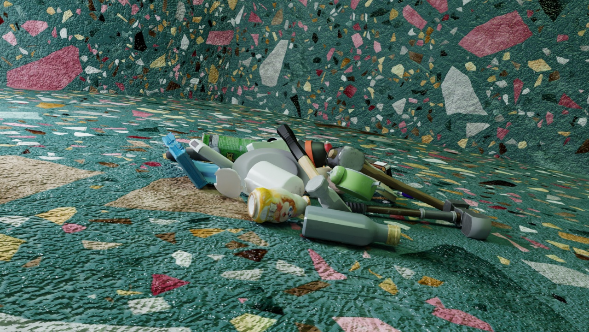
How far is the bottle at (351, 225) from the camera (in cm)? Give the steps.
Opposite edges: (303, 220), (400, 236)
Actual size across the line of sight: about 16.6 cm
Size in pixels = sqrt((400 - 303)^2 + (236 - 220)^2) = 98 px
Focal length: about 420 px
Distance = focal length * actual size / size in pixels = 420 * 16.6 / 98 = 71.1 cm
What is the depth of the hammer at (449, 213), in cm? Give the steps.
Opposite edges: (346, 202), (490, 233)
Actual size across the line of sight: about 31.0 cm
Size in pixels = sqrt((490 - 346)^2 + (233 - 202)^2) = 147 px
Distance = focal length * actual size / size in pixels = 420 * 31.0 / 147 = 88.6 cm
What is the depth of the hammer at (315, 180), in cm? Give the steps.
Opposite edges: (279, 126), (343, 211)
Actual size across the line of sight: about 22.3 cm
Size in pixels = sqrt((343 - 279)^2 + (211 - 126)^2) = 106 px
Distance = focal length * actual size / size in pixels = 420 * 22.3 / 106 = 88.4 cm
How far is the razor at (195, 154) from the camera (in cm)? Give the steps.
Opposite edges: (165, 152), (219, 152)
Actual size across the line of sight: about 14.5 cm
Size in pixels = 219 - 165 = 54 px
Distance = focal length * actual size / size in pixels = 420 * 14.5 / 54 = 112.8 cm
